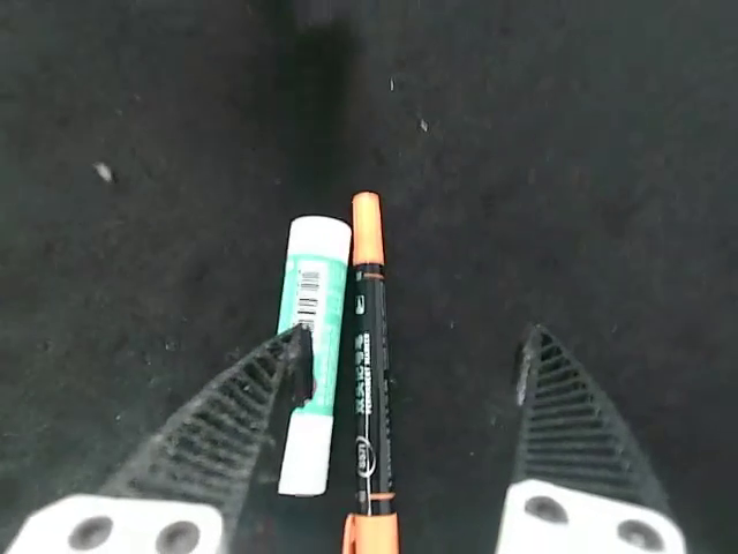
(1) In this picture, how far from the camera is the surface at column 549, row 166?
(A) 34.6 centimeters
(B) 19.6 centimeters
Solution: (B)
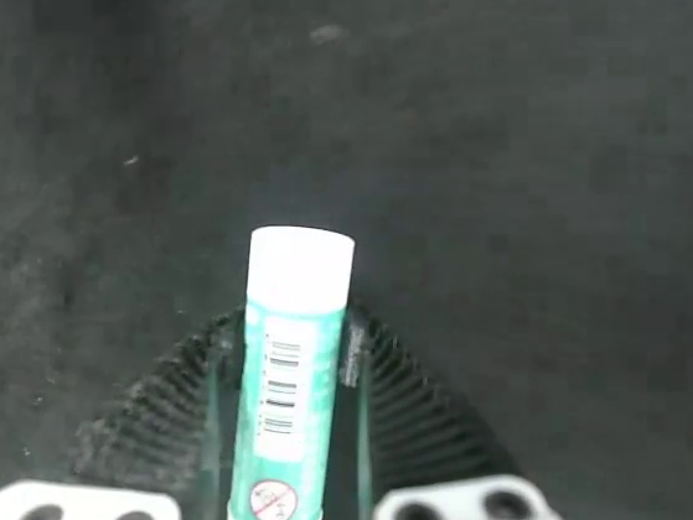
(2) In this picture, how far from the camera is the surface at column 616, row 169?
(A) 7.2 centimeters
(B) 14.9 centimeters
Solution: (B)
